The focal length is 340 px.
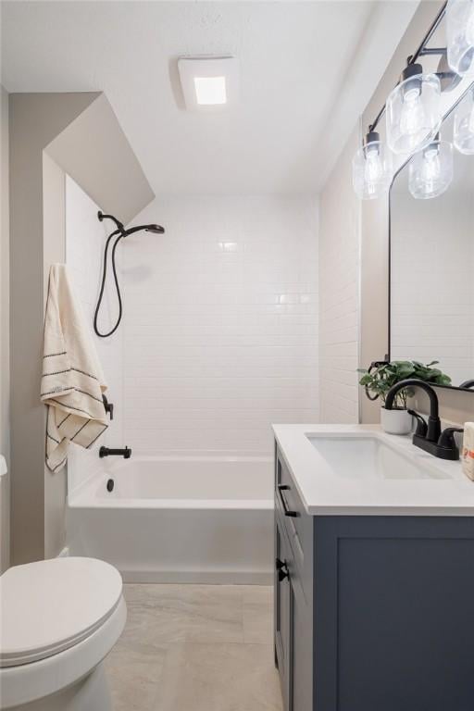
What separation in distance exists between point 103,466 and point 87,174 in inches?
71.5

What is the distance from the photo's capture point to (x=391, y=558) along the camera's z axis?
60 centimetres

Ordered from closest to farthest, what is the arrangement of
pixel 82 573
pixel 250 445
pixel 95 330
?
pixel 82 573, pixel 95 330, pixel 250 445

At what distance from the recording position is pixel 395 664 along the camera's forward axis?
592 millimetres

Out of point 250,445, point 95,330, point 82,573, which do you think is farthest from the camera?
point 250,445

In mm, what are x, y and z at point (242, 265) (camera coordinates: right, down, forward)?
(40, -708, 2689)

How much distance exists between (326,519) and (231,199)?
257cm

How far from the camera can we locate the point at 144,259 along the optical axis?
8.84 feet

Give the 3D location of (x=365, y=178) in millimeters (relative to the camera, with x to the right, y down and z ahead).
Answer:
(493, -681, 1317)

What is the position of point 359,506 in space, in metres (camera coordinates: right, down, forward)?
(0.22, 0.27, 0.60)

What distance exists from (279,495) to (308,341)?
169cm

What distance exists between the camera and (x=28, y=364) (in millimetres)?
1650

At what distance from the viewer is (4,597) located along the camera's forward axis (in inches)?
39.5

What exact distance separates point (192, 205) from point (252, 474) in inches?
83.3

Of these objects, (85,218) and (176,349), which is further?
(176,349)

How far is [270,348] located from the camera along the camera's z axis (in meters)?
2.69

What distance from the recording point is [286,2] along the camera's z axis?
1.19m

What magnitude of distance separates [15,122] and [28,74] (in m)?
0.22

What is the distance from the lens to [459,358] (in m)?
1.03

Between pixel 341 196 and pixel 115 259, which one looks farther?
pixel 115 259

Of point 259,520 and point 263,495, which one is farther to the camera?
point 263,495

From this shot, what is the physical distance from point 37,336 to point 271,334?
1.61m

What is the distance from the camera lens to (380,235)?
157 centimetres
